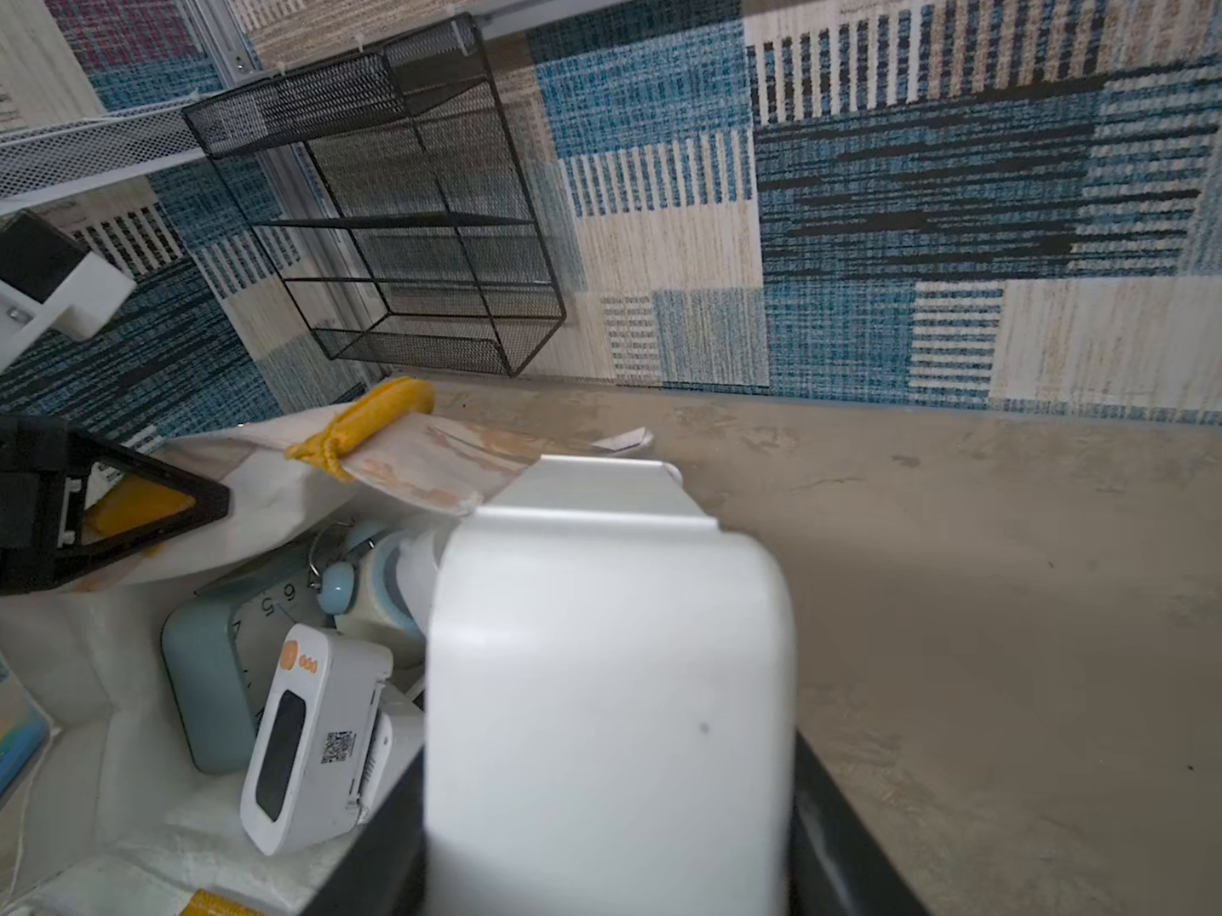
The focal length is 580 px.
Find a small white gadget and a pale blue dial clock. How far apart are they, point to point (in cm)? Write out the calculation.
Small white gadget: at (318, 735), depth ≈ 29.7 cm
Pale blue dial clock: at (210, 672), depth ≈ 32.7 cm
Difference in the image plane ≈ 7.9 cm
Depth difference = 32.7 - 29.7 = 3.0 cm
Total distance = √(difference in the image plane² + depth difference²) = √(7.9² + 3.0²) = 8.5 cm
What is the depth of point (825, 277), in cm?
57.4
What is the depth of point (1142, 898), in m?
0.258
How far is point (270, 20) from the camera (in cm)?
68.6
